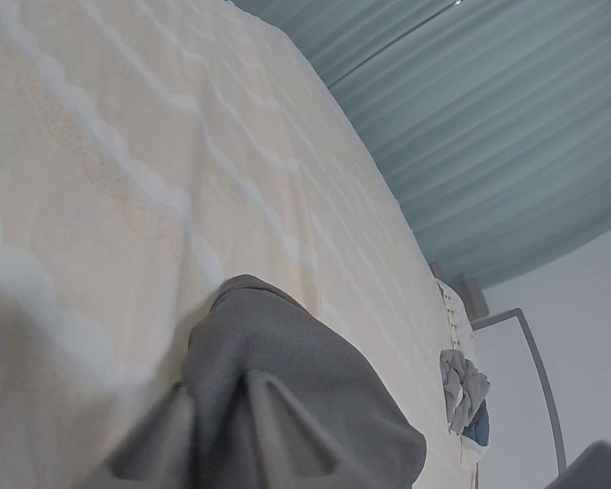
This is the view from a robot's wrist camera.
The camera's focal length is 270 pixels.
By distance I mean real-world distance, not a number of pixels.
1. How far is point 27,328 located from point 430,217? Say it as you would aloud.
seventy-three inches
